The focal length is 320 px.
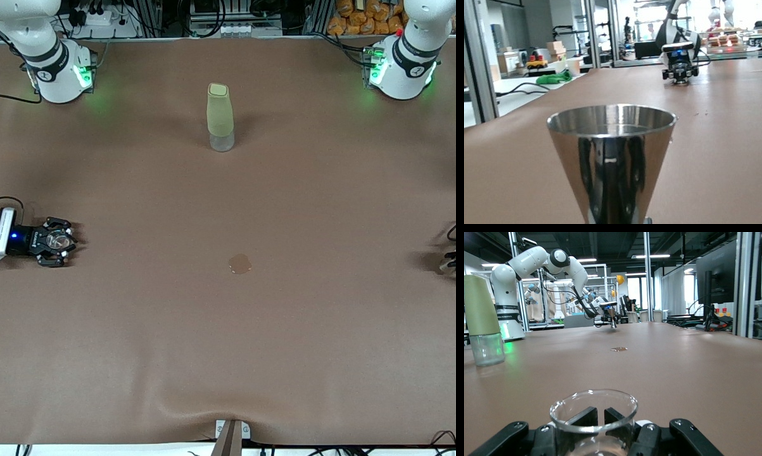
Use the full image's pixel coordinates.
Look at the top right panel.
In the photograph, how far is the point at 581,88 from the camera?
1.198 metres

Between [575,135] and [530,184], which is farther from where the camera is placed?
[530,184]

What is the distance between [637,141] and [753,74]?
120.1 centimetres

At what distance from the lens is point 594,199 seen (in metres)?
0.114

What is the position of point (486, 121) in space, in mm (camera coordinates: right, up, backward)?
(-284, -21, -744)

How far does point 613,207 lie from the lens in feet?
0.373

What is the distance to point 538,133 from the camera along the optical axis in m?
0.648

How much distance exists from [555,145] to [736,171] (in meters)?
0.320

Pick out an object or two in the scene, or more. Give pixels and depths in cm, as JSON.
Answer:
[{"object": "steel jigger", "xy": [612, 173], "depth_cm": 10.7}]

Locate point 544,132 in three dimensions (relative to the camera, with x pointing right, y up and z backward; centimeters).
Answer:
(-13.6, -4.2, -65.0)

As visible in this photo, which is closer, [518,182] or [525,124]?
[518,182]

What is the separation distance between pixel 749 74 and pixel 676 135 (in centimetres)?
76.3

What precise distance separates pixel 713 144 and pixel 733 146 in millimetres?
32

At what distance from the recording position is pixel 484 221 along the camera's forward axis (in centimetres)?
33.0

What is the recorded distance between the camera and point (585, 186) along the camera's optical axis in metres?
0.113

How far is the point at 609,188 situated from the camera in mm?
110

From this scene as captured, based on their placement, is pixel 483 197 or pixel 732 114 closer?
pixel 483 197

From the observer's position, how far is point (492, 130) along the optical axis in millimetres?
693
